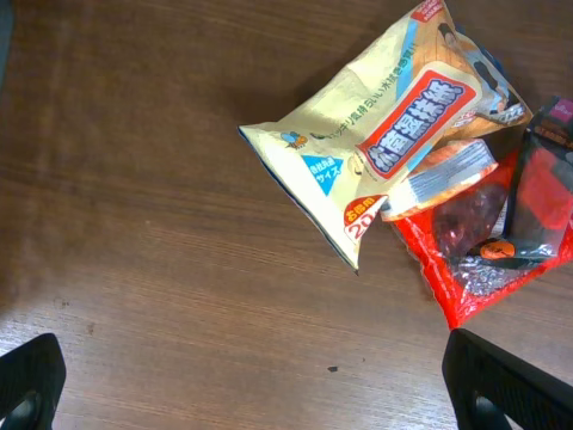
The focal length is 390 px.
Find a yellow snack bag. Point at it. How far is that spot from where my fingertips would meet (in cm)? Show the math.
Where the fingertips would meet: pixel (252, 353), depth ~ 9.5 cm
Yellow snack bag: pixel (420, 93), depth ~ 28.2 cm
Forward = object depth - fingertip depth = 28.2 - 9.5 = 18.7 cm
Right of the fingertips ~ 12.1 cm
Down from the fingertips ~ -12.4 cm
Straight-line distance = sqrt(forward**2 + right**2 + down**2) = sqrt(18.7**2 + 12.1**2 + (-12.4)**2) = 25.5 cm
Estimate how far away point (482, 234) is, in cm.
29.6
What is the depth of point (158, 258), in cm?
33.7
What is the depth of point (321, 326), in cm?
33.8
